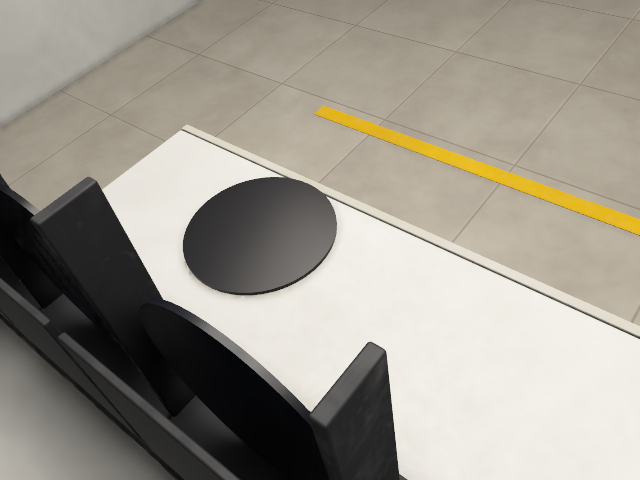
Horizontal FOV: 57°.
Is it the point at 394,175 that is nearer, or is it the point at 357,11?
the point at 394,175

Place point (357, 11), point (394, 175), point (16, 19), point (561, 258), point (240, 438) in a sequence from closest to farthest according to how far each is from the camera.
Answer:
1. point (240, 438)
2. point (561, 258)
3. point (394, 175)
4. point (16, 19)
5. point (357, 11)

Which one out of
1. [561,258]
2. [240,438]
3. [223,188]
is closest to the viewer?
[240,438]

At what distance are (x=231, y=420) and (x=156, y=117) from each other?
2.321 metres

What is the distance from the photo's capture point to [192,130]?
139.9 centimetres

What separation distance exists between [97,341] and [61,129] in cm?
222.3

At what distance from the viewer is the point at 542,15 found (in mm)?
2947

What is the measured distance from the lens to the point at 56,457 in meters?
0.888

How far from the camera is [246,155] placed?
1.308 m

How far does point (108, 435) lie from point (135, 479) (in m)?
0.090

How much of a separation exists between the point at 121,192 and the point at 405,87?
174.1 centimetres

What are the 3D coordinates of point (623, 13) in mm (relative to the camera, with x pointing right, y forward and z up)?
(1465, 2858, 1093)

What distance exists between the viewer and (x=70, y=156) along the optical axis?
8.855 ft

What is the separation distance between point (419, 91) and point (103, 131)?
4.869 feet

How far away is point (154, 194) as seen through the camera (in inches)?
49.69

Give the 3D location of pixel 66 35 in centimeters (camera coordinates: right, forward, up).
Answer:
(-129.3, 302.1, 104.3)

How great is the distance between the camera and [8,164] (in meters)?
2.724

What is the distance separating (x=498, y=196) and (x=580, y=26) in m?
1.243

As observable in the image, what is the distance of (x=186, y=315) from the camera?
0.552m

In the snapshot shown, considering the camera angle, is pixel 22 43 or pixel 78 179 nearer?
pixel 78 179

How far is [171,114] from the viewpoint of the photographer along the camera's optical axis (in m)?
2.814

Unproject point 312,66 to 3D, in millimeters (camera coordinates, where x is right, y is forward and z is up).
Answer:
(-37, 2925, 857)

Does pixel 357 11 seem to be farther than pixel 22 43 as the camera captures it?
Yes
